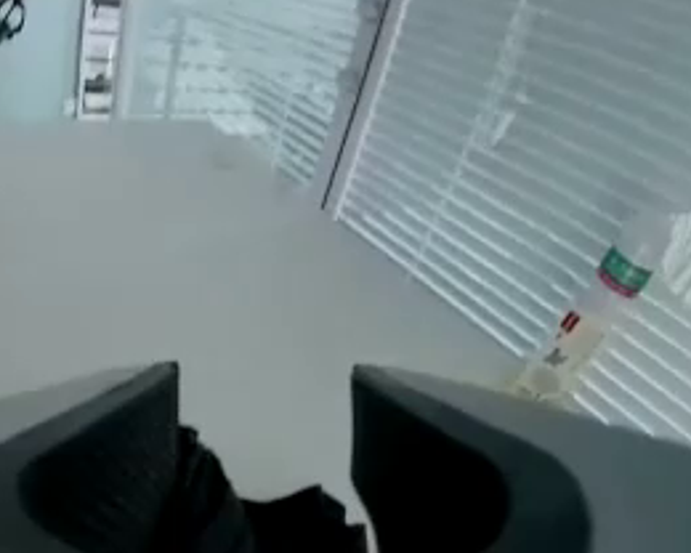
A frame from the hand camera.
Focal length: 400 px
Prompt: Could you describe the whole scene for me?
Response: Two dark gripper fingers reach in from the bottom, with a jagged black shape between them, over a mostly bare pale surface. Slatted blinds cover the windows beyond it. On the right are a clear bottle-like item with a green and red band and a pale yellowish item with red and dark markings.

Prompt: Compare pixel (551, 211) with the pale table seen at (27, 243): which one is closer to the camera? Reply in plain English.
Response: Between pixel (551, 211) and the pale table seen at (27, 243), the one that comes first in depth is the pale table seen at (27, 243).

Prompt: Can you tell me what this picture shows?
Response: It shows a tilted view past two dark gripper fingers toward a plain pale surface, with window blinds behind it and a few items at the right.

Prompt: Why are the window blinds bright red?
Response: They aren't red; they're whitish-grey.

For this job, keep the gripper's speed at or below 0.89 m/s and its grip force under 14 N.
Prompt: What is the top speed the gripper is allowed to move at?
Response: The gripper may move at up to 0.89 m/s.

